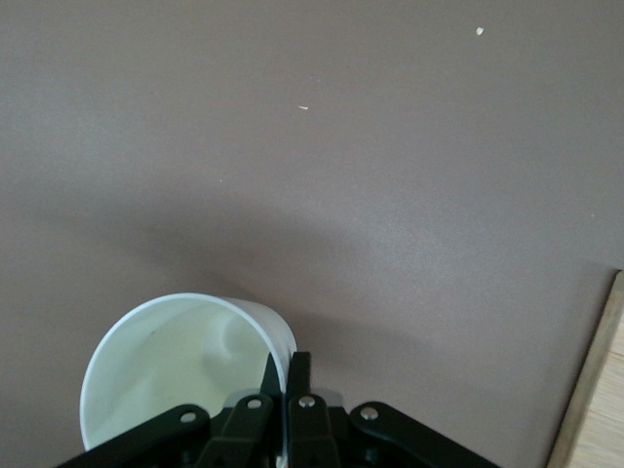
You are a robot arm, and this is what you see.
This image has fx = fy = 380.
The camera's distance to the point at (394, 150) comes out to 0.245 m.
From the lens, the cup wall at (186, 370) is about 0.186 m away.
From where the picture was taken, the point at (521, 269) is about 0.241 m away.
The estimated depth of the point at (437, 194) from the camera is 0.244 m.
